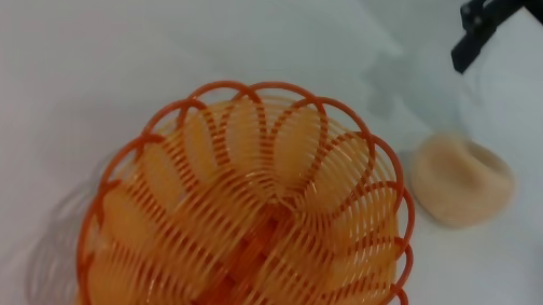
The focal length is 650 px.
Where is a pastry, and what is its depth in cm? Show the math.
Position in the image: (461, 178)
Endpoints: (421, 143), (494, 216)
Size in pixels = √((494 − 421)² + (216 − 143)²) = 103 px
Physical size ≈ 5.9 cm
Depth = focal length × physical size / size in pixels = 650 × 5.9 / 103 = 37.2 cm
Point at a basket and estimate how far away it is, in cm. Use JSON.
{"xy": [244, 254], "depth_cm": 29.9}
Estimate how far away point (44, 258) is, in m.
0.276
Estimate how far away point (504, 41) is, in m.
0.558
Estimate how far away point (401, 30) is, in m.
0.497
